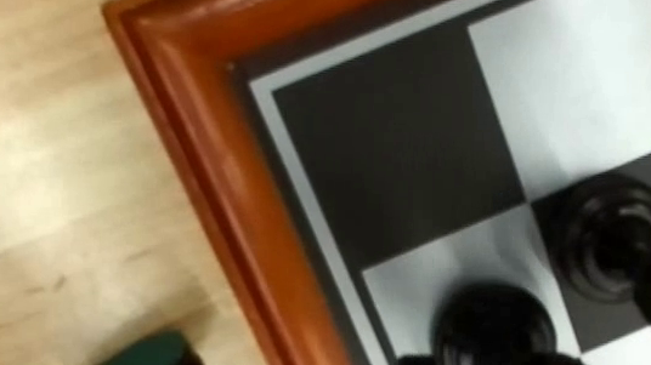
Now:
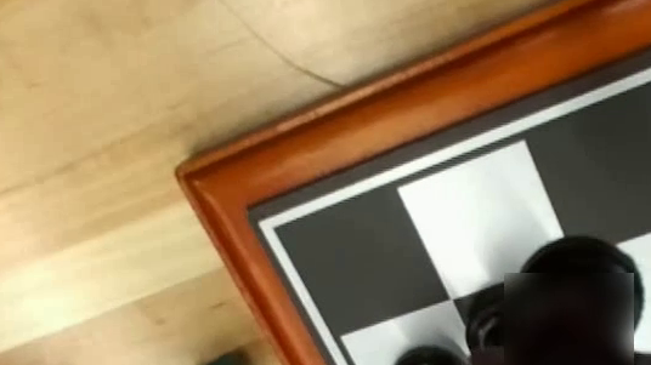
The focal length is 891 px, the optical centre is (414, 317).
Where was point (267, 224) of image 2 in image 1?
[263, 85]
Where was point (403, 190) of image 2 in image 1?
[476, 29]
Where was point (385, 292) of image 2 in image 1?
[432, 195]
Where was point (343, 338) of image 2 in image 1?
[363, 273]
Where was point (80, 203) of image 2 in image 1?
out of view
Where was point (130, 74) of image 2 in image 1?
out of view
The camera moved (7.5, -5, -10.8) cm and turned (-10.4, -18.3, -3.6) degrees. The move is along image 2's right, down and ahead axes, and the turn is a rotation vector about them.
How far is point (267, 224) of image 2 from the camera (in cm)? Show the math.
Same point in image 1: (263, 85)
Lens distortion: small
Without the rotation = (263, 85) rotated by (10.4, 18.3, 3.6) degrees = (572, -100)
Shift in y = -100 - 224 = -324 px
Pixels from centre = -100 - 317 = -417 px
Depth = (focal length × move down - pixels from centre × move ahead) / shift = (891 × (-5) - (-417) × (-10.8)) / (-324) = (-4455 - 4503.6) / (-324) = -8958.6 / (-324) = 27.7 cm
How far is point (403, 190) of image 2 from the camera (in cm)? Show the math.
Same point in image 1: (476, 29)
Lens distortion: small
Without the rotation = (476, 29) rotated by (10.4, 18.3, 3.6) degrees = (827, -184)
Shift in x = 827 - 403 = 424 px
Pixels from centre = 827 - 414 = 413 px
Depth = (focal length × move right - pixels from centre × move ahead) / shift = (891 × 7.5 - 413 × (-10.8)) / 424 = (6682.5 - (-4460.4)) / 424 = 11142.9 / 424 = 26.3 cm
